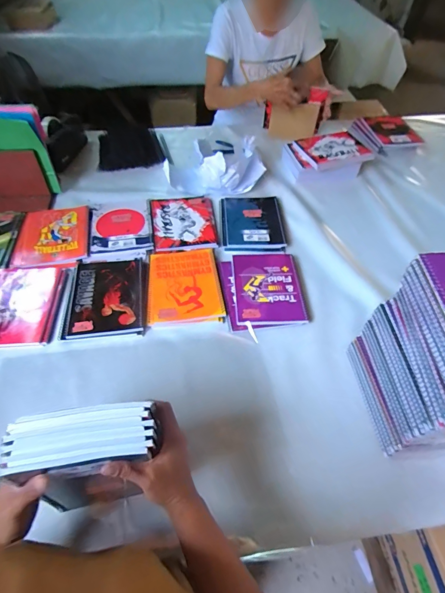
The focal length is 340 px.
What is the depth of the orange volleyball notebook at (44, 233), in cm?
81.1
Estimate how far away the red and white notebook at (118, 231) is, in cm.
83.8
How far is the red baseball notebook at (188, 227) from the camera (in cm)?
86.5
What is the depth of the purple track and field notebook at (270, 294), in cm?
74.4
